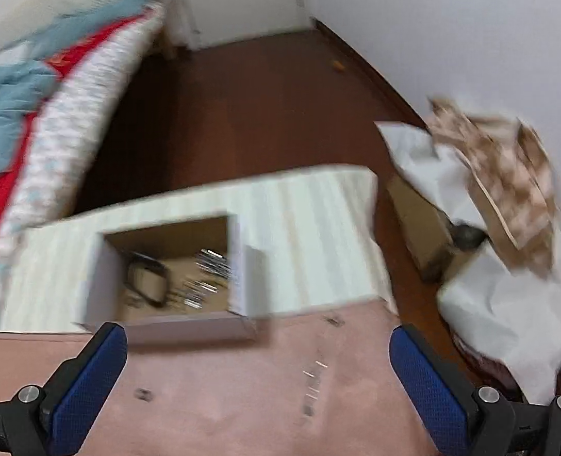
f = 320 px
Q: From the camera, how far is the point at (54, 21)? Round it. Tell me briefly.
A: Roughly 1.4 meters.
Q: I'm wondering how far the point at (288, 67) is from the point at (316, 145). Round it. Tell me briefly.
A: approx 0.8 meters
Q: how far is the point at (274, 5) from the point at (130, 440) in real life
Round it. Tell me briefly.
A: Roughly 2.5 meters.
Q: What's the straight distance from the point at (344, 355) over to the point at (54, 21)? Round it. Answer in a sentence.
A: They're about 2.5 meters apart.
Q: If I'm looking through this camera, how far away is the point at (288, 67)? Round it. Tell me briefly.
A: Depth: 1.7 meters.
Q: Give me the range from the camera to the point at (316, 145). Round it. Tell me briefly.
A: 1.2 meters.
